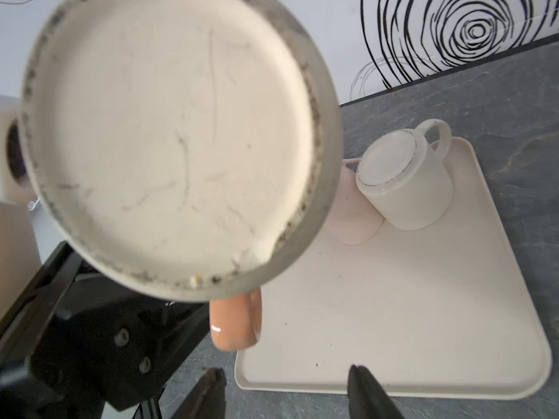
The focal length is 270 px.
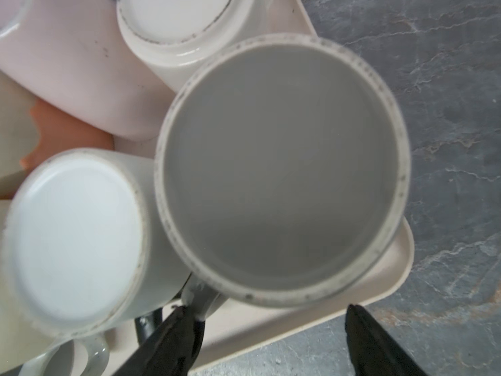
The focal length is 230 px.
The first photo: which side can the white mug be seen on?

Right.

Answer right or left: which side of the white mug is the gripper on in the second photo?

Right.

